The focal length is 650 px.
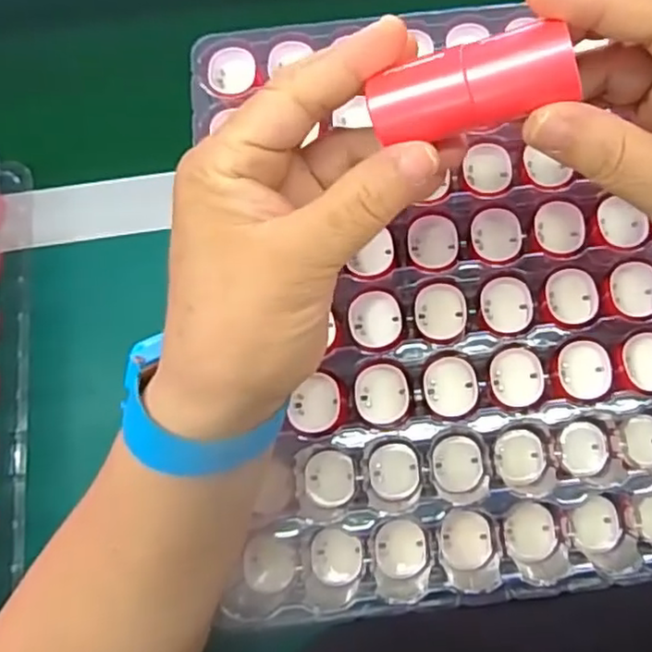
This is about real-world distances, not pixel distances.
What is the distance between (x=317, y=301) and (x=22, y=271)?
0.30 m

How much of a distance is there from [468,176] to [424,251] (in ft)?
0.17

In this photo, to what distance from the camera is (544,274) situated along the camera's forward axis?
0.34 metres

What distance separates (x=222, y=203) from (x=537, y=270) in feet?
0.62

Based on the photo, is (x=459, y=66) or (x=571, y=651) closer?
(x=459, y=66)

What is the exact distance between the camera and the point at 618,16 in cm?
18.3

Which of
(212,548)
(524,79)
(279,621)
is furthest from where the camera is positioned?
(279,621)

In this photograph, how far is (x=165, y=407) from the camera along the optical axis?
9.88 inches

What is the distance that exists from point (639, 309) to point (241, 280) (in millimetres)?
235

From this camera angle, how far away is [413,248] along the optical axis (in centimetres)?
36.6

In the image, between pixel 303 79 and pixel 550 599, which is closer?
pixel 303 79

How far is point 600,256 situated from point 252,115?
23.3 centimetres

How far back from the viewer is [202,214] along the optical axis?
22.7 centimetres

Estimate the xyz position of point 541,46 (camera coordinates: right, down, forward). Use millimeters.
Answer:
(69, -91, 193)

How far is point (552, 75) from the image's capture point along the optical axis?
195mm

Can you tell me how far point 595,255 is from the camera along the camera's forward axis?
0.36 metres

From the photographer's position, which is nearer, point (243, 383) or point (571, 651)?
point (243, 383)

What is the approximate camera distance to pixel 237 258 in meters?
0.22

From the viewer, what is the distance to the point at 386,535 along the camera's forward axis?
383mm

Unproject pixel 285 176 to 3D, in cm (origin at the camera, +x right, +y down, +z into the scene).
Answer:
(-1.4, -5.7, 24.4)

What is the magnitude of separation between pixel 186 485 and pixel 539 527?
202 millimetres

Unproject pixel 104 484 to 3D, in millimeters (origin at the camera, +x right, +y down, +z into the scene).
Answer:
(-88, 63, 293)

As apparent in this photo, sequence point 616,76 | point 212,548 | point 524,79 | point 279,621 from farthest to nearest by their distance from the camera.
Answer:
point 279,621
point 212,548
point 616,76
point 524,79
